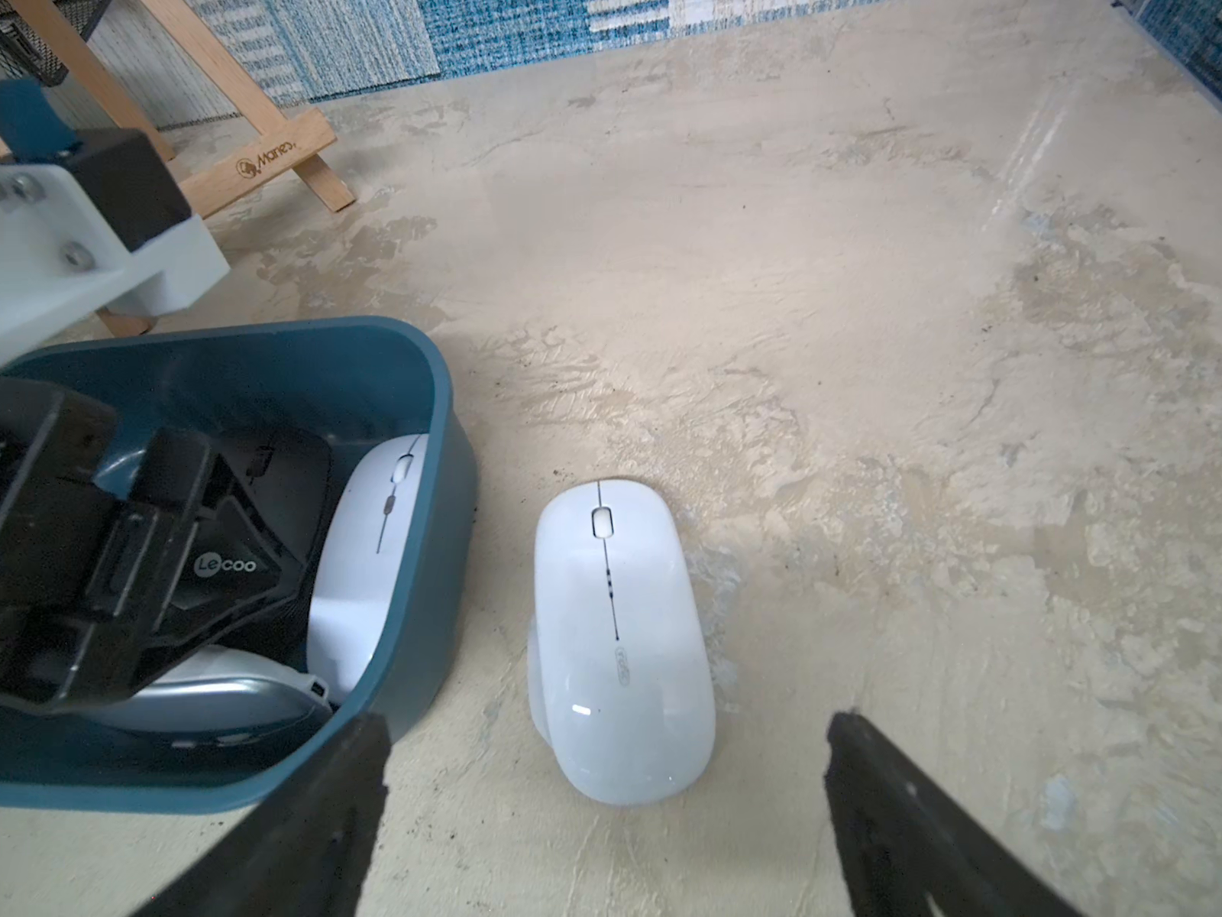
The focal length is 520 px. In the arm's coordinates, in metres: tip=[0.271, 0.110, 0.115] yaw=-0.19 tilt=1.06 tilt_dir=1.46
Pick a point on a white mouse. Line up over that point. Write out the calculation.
White mouse: pixel (622, 701)
Going straight down, the gripper lands at: (647, 781)
Gap right in the image ≈ -0.007 m
Gap up in the image ≈ 0.020 m
Image right, in the arm's axes = (cos(yaw), sin(yaw)) = (cos(-0.19), sin(-0.19)) = (0.982, -0.189)
Image up, in the arm's axes = (-sin(yaw), cos(yaw)) = (0.189, 0.982)
Move = gap right × image right + gap up × image up = -0.007 × (0.982, -0.189) + 0.020 × (0.189, 0.982) = (-0.003, 0.021) m
New position = tip + move = (0.271, 0.110) + (-0.003, 0.021) = (0.268, 0.131) m
Distance to move = √((-0.003)² + 0.021²) = 0.021 m
Already lined up (within 0.02 m)? 0.021 ≥ 0.02, so no
